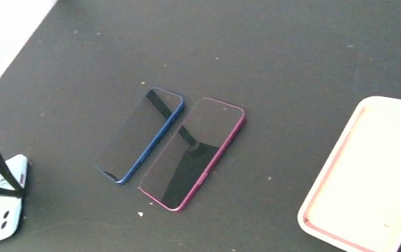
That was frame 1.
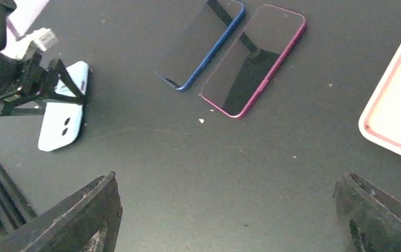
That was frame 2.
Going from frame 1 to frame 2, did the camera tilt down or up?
down

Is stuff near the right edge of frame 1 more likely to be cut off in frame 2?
yes

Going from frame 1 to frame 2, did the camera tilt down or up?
down

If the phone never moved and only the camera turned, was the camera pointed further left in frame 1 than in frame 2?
no

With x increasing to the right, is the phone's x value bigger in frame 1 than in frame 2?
no

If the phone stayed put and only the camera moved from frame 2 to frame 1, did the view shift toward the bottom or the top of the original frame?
the top

